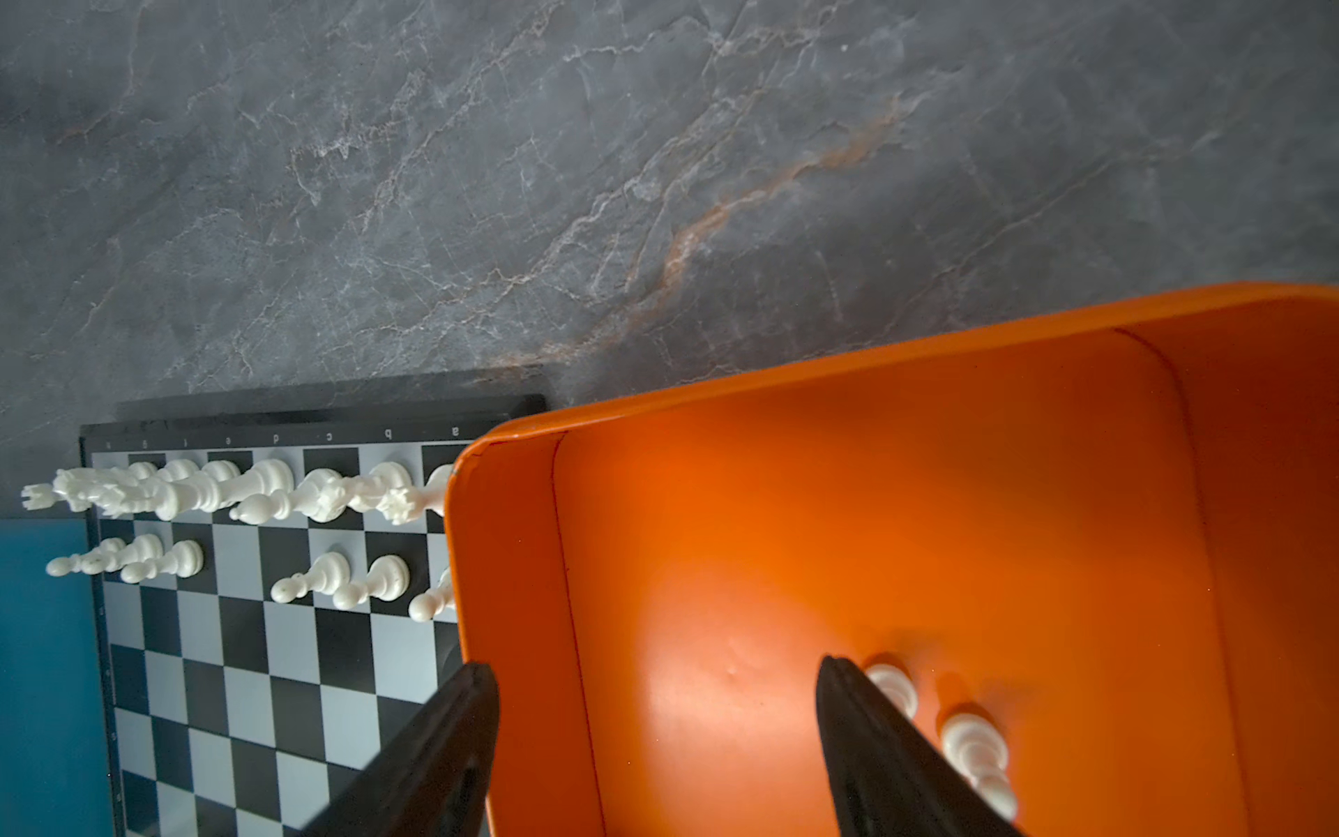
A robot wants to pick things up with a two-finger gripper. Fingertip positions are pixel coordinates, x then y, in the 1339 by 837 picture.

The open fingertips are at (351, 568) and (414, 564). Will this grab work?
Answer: Yes

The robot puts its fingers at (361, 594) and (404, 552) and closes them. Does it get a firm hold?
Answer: Yes

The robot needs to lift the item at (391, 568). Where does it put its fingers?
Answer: [[362, 543], [409, 625]]

